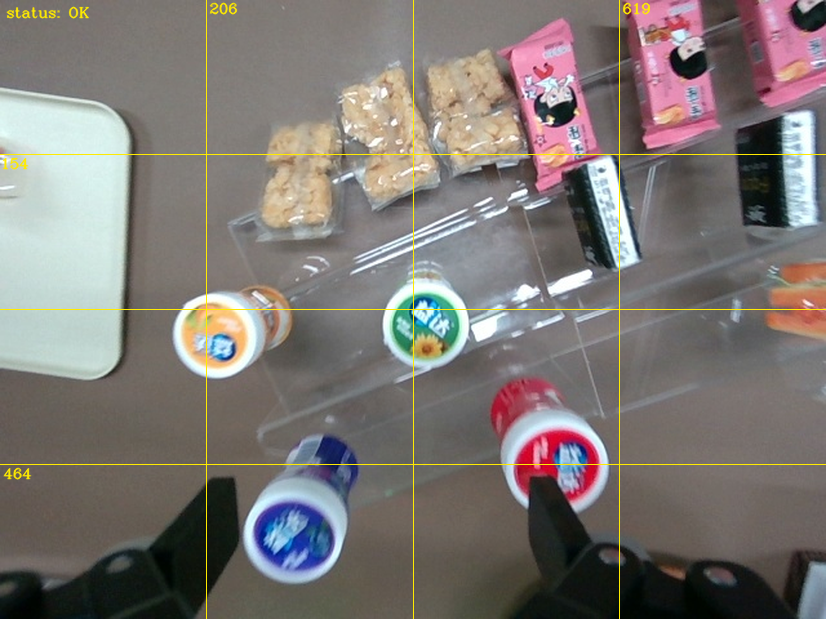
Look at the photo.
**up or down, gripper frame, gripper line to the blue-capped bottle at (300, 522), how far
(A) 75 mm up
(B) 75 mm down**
B

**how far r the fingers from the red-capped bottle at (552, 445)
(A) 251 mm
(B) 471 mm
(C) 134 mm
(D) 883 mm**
C

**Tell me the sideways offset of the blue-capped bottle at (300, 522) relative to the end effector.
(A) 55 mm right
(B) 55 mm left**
B

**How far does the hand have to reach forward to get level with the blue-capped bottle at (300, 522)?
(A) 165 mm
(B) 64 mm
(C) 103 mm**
C

